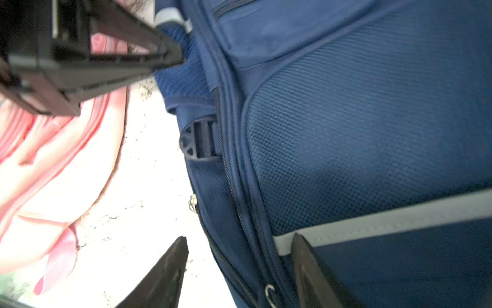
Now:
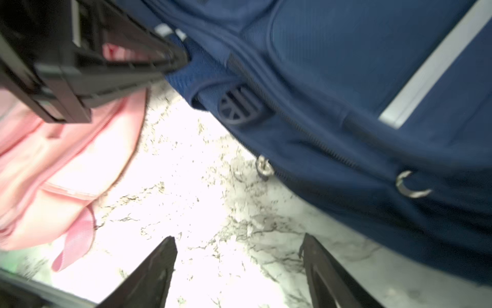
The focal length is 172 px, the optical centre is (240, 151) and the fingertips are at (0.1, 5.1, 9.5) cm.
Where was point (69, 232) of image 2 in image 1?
[51, 254]
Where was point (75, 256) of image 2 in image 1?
[58, 277]
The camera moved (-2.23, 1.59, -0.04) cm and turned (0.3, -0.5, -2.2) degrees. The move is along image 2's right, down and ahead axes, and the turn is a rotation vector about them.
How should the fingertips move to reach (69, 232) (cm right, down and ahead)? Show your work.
Match in image 1: (51, 254)
Lens distortion: small
Corrected for the turn = (51, 254) rotated by (-0.3, 0.5, 2.2) degrees = (50, 247)
Disparity in x = 50 - 69 = -19 px
Pixels from centre = 50 - 240 = -190 px
Depth = (focal length * move right - pixels from centre * move ahead) / disparity = (172 * (-2.23) - (-190) * (-0.04)) / (-19) = (-383.56 - 7.6) / (-19) = -391.16 / (-19) = 20.6 cm
Right of the camera ~ -20.5 cm
Down from the camera ~ 9.1 cm
Offset = (right, down, depth) - fingertips = (-20.5, 9.1, 20.6) - (0.1, 5.1, 9.5) = (-20.6, 4.0, 11.1) cm
Is that point where the fingertips would close? no
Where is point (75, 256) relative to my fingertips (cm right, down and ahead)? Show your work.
Match in image 1: (58, 277)
Lens distortion: small
Corrected for the turn = (58, 277) rotated by (-0.3, 0.5, 2.2) degrees = (56, 270)
Disparity in x = 56 - 75 = -19 px
Pixels from centre = 56 - 240 = -184 px
Depth = (focal length * move right - pixels from centre * move ahead) / disparity = (172 * (-2.23) - (-184) * (-0.04)) / (-19) = (-383.56 - 7.36) / (-19) = -390.92 / (-19) = 20.6 cm
Right of the camera ~ -19.8 cm
Down from the camera ~ 11.8 cm
Offset = (right, down, depth) - fingertips = (-19.8, 11.8, 20.6) - (0.1, 5.1, 9.5) = (-19.9, 6.7, 11.1) cm
Is that point where the fingertips would close? no
